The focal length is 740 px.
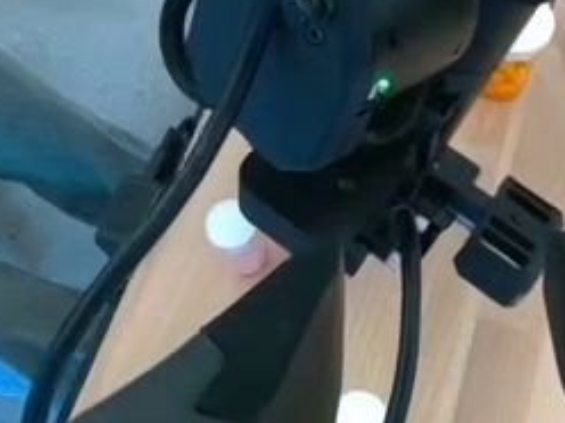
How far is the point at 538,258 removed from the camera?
293 mm

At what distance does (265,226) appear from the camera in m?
0.272

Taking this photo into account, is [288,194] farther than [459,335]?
No

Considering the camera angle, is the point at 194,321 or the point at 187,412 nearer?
the point at 187,412

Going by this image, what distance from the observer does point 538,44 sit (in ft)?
1.298

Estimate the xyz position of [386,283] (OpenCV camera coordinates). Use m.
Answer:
(0.062, 0.041, 0.431)

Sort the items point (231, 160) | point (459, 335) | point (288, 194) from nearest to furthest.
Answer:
1. point (288, 194)
2. point (459, 335)
3. point (231, 160)

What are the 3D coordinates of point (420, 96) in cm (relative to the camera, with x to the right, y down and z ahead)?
(4.9, -4.1, 25.4)

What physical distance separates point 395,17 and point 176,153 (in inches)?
12.09

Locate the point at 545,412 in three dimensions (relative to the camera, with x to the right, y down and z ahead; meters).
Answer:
(0.159, 0.121, 0.437)

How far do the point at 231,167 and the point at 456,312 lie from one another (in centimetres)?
16.3

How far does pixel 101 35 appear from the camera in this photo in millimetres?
1558

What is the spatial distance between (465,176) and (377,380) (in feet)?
0.481

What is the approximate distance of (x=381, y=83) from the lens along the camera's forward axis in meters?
0.197

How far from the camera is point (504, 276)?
29.4 cm

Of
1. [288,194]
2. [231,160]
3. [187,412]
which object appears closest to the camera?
[187,412]

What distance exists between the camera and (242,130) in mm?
223

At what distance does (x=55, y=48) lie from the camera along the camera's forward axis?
61.35 inches

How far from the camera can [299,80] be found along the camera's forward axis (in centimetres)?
19.8

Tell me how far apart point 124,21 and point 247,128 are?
1432 millimetres

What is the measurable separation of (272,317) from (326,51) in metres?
0.121

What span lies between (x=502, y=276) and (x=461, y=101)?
0.249ft
